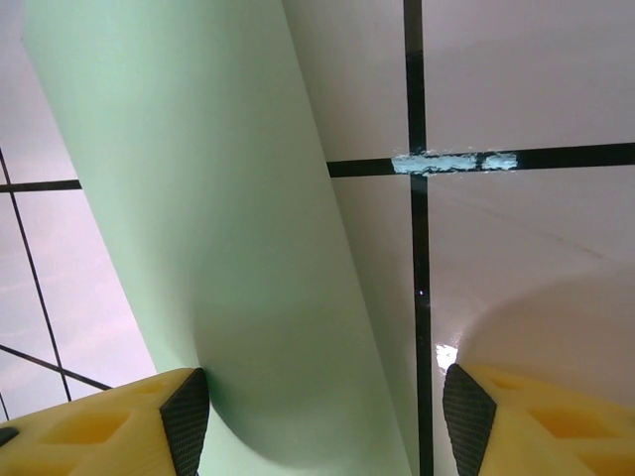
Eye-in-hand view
<question>Check: the paper at column 218, row 198 nearer than 5 inches to camera? (Y/N)</question>
<answer>Y</answer>
<question>Of the surface at column 394, row 101 and the surface at column 30, row 421, which lies nearer to the camera?</question>
<answer>surface at column 30, row 421</answer>
<question>Can you see whether the surface at column 407, row 402 or the surface at column 613, row 42 is farther from the camera?</question>
<answer>surface at column 407, row 402</answer>
<question>I'd like the distance from the camera to the surface at column 190, row 106. Use inches. Number only.</question>
<answer>3.7</answer>
<question>how far away is the surface at column 472, row 442 from the camera in this shot
Use inches. Number only.</question>
<answer>3.0</answer>
<question>Checking: how far is the surface at column 286, row 23 from my camera right now? Use inches. Number only.</question>
<answer>3.5</answer>
